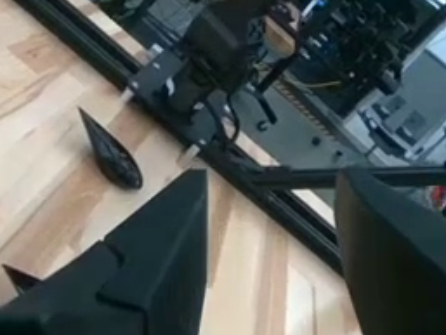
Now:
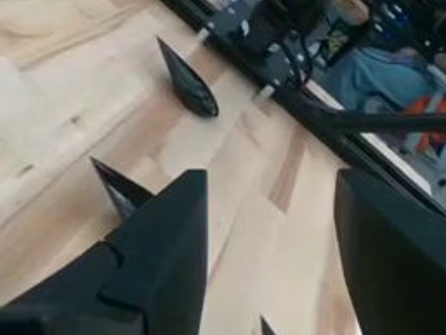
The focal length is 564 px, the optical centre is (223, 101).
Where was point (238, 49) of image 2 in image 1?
[163, 109]
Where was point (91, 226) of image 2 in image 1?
out of view
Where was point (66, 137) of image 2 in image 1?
out of view
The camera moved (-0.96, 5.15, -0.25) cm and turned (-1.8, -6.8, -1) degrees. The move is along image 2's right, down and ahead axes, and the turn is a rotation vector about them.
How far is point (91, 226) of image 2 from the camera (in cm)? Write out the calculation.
In image 1: out of view, so can't triangulate
Depth ≈ 35.7 cm
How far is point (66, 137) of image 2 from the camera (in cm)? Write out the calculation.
In image 1: out of view, so can't triangulate
Depth ≈ 40.5 cm
